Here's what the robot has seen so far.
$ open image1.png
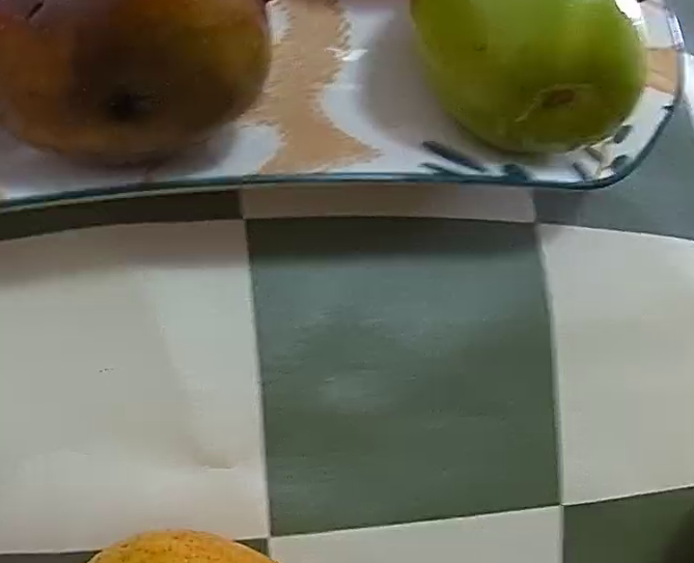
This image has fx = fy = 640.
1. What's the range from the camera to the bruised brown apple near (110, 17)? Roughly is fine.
Roughly 4 in
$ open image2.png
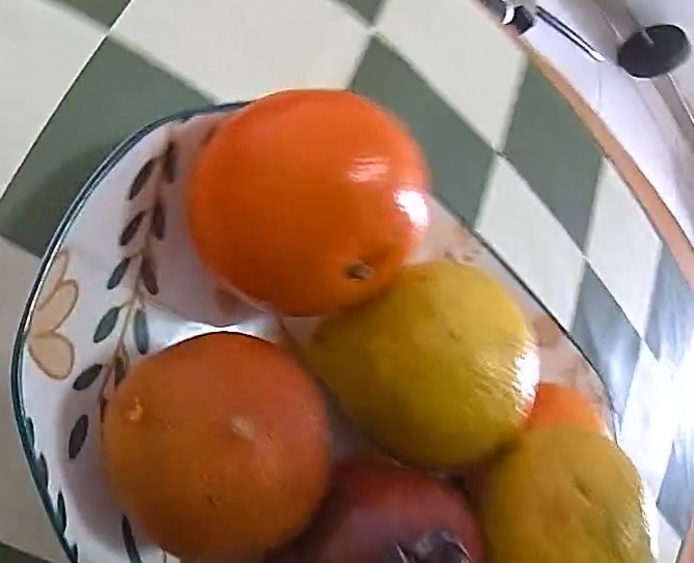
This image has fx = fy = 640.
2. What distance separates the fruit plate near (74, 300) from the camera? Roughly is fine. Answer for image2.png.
Roughly 6 in
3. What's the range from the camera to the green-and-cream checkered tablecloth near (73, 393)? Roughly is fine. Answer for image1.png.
Roughly 6 in
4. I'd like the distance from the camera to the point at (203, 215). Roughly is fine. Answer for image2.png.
Roughly 6 in
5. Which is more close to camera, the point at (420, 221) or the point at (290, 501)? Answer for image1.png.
The point at (290, 501)
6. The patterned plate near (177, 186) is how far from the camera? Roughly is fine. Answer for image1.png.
Roughly 6 in
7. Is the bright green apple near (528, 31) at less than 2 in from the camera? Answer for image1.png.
No
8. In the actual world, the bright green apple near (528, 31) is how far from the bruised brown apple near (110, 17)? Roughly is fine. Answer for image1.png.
Roughly 3 in
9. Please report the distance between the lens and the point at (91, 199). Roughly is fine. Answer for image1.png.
Roughly 6 in
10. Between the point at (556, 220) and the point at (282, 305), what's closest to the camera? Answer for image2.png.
The point at (282, 305)
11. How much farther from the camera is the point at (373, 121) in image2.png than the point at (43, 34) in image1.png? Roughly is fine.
2 in
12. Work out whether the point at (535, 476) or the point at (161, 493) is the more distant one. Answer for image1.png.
The point at (535, 476)
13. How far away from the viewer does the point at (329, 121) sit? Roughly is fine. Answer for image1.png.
Roughly 6 in
